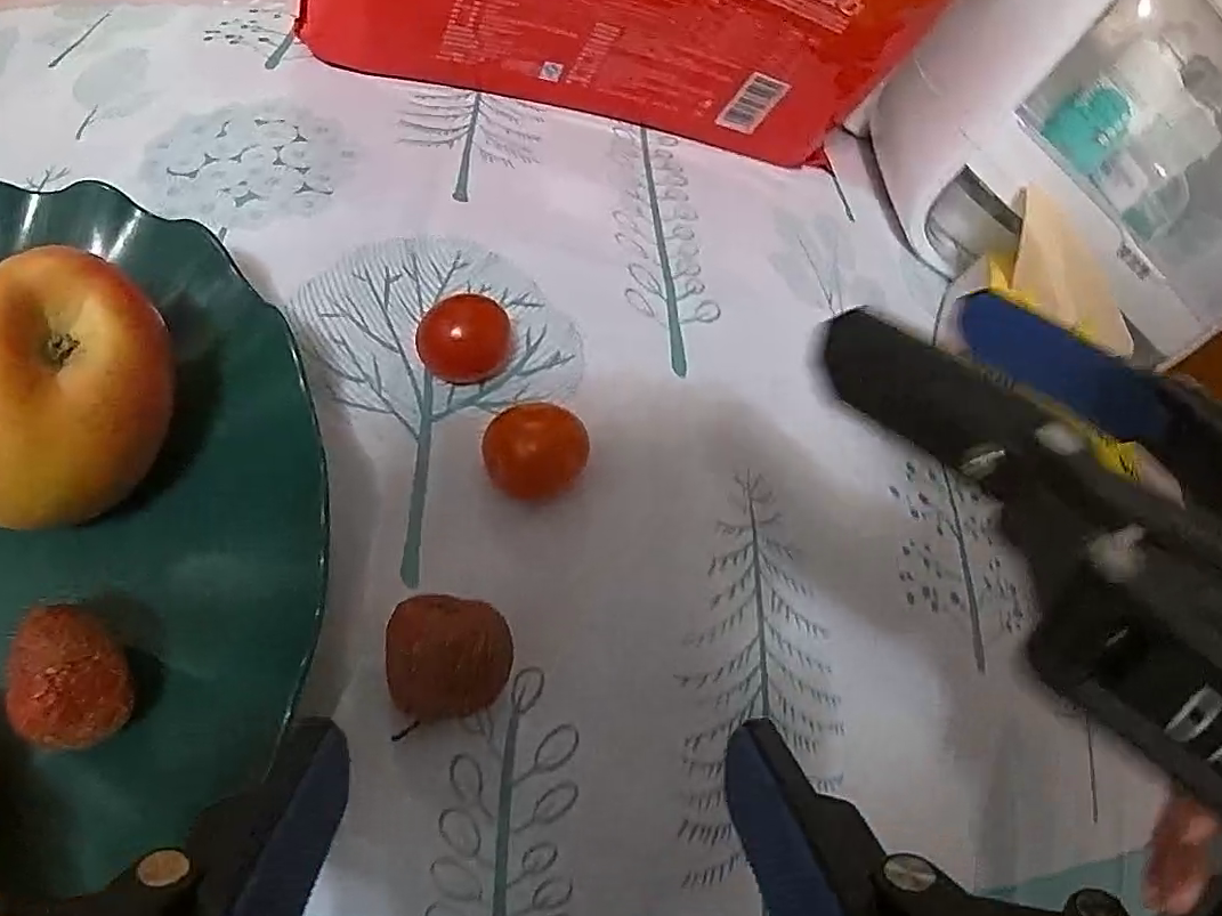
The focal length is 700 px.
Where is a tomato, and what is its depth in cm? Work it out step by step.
Pixel: (464, 333)
Endpoints: (415, 338), (511, 338)
Size in pixels = 511 - 415 = 96 px
True size: about 2.8 cm
Depth = focal length * true size / size in pixels = 700 * 2.8 / 96 = 20.4 cm
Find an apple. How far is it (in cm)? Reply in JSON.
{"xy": [47, 374], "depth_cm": 11.7}
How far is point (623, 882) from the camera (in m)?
0.17
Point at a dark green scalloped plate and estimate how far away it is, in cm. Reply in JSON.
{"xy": [211, 569], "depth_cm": 15.7}
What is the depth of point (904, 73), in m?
0.31
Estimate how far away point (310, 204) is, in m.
0.22
